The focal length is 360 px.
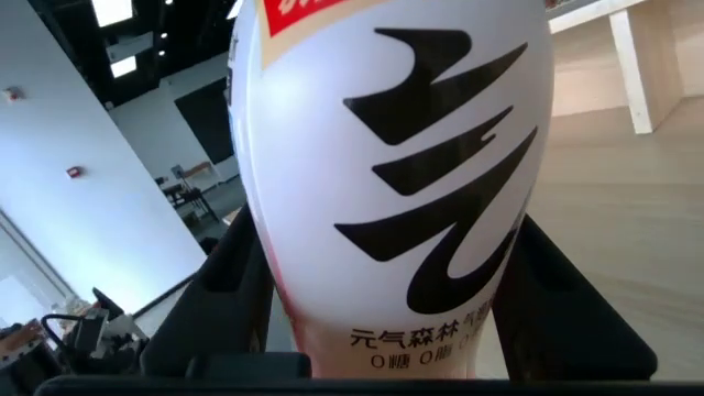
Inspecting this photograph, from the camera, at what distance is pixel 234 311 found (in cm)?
7.6

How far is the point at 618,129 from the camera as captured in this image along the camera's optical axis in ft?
1.643

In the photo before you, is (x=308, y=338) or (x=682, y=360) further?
(x=682, y=360)

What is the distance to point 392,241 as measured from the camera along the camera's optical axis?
2.66 inches

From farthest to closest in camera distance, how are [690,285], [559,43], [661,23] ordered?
[559,43]
[661,23]
[690,285]

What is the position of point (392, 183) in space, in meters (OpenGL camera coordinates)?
(0.007, 0.002, -0.063)

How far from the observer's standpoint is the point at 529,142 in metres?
0.067

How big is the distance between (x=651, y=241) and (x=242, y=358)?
37.4cm

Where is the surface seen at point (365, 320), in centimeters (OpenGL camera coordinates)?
(0.3, -2.6, -7.7)

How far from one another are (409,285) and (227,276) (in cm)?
4.4

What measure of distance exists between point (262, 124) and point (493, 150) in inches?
1.61

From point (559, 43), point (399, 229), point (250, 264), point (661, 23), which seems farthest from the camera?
point (559, 43)

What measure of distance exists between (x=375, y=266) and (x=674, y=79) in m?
0.616

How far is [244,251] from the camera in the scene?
0.303 feet

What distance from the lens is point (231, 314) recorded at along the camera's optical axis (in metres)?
0.075

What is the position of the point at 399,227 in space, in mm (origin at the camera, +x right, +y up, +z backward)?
(9, -6, -66)

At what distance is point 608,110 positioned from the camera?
1.840 feet

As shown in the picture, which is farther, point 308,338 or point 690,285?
point 690,285

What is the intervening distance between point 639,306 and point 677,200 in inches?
5.51

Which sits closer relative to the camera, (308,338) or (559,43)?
(308,338)

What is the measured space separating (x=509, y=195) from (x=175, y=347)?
0.231 ft

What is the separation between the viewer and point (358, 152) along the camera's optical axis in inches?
2.38

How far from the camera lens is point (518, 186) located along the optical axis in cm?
7.0
